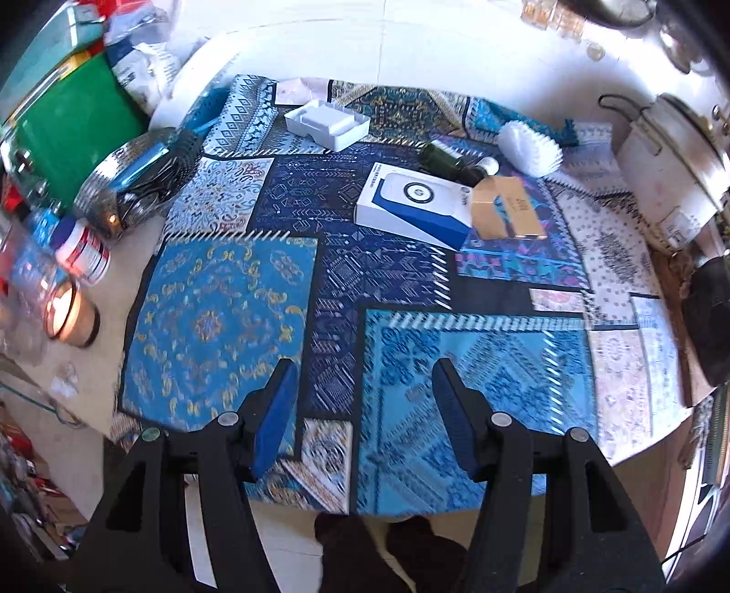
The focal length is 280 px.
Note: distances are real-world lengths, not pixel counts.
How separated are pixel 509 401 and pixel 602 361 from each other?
13.4 centimetres

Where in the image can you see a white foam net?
[529,148]

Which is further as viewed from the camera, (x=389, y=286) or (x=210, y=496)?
(x=389, y=286)

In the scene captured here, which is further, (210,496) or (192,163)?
(192,163)

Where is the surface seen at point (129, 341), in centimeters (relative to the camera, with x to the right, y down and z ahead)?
(-23.5, 4.7, 20.4)

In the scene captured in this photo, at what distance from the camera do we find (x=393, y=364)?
21.2cm

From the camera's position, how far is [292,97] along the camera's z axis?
0.359 meters

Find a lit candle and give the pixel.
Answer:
(68,314)

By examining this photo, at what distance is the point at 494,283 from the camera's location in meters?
0.248

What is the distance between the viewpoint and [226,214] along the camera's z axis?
11.08 inches

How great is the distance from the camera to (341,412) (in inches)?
7.57

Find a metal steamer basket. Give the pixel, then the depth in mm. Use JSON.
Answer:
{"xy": [136, 178], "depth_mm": 221}

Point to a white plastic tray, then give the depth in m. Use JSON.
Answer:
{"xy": [326, 122], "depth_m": 0.329}

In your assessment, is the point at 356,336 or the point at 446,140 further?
the point at 446,140

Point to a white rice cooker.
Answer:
[671, 159]

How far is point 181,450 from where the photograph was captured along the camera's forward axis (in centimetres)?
6.2

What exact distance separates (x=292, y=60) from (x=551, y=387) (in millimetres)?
519

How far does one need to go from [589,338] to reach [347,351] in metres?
0.250

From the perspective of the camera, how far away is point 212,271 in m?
0.245

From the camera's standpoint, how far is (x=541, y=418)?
19.0 cm

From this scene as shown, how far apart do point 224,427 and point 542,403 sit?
23.9 cm

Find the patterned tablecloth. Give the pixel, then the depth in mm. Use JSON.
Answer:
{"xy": [237, 329], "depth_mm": 220}

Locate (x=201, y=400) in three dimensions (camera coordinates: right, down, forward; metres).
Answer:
(-0.133, 0.086, 0.189)
